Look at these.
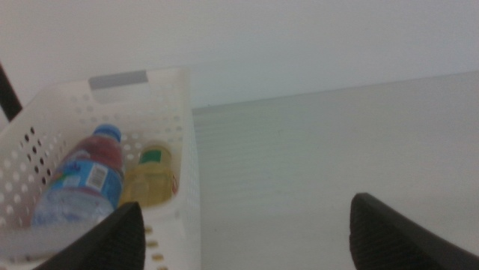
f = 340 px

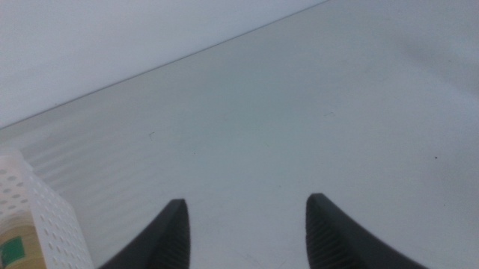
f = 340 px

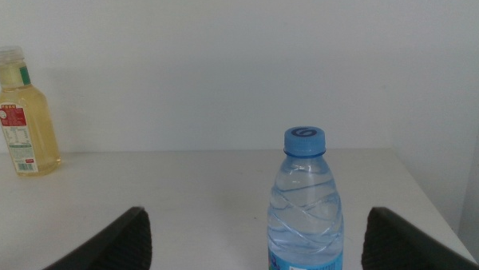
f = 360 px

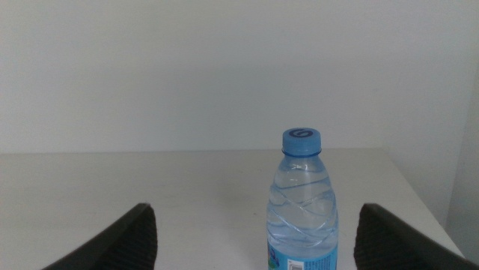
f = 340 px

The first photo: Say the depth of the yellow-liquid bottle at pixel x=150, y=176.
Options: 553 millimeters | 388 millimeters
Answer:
388 millimeters
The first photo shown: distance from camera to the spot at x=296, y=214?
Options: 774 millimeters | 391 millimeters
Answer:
391 millimeters
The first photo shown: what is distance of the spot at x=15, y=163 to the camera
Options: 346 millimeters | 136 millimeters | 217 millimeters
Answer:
346 millimeters
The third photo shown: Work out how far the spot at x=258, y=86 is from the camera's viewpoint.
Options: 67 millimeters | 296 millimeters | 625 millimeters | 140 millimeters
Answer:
625 millimeters
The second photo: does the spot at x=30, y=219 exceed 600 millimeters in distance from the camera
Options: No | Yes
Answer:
No
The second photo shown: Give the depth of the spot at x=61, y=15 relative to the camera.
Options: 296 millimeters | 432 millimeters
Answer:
432 millimeters
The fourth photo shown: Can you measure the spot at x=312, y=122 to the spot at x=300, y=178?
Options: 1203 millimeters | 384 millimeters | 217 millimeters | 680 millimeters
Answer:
384 millimeters
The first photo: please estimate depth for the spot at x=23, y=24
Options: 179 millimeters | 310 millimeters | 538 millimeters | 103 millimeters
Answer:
538 millimeters
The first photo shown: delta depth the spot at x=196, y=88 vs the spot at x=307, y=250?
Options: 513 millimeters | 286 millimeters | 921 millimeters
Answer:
286 millimeters
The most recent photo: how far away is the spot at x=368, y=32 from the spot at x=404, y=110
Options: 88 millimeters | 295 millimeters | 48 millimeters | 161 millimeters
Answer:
161 millimeters
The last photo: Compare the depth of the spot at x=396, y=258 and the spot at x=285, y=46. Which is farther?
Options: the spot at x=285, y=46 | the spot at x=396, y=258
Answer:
the spot at x=285, y=46
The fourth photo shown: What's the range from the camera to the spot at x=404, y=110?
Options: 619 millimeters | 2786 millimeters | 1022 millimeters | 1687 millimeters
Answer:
619 millimeters
